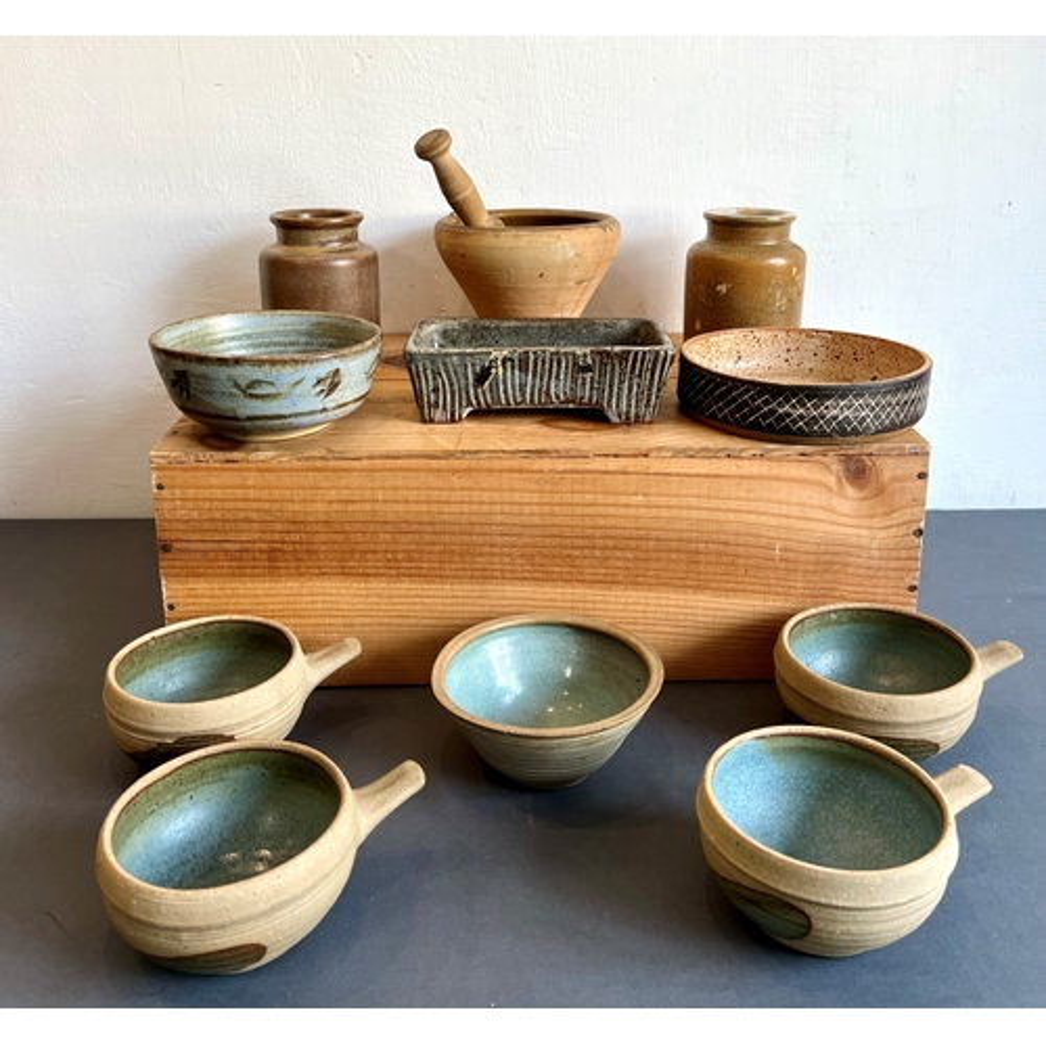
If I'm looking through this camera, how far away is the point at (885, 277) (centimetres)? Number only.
136.0

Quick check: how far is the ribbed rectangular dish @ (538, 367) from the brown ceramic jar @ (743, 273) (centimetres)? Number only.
20.9

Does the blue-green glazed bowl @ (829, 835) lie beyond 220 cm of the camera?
no

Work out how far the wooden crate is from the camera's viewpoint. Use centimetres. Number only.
109.1

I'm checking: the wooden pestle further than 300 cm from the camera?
no

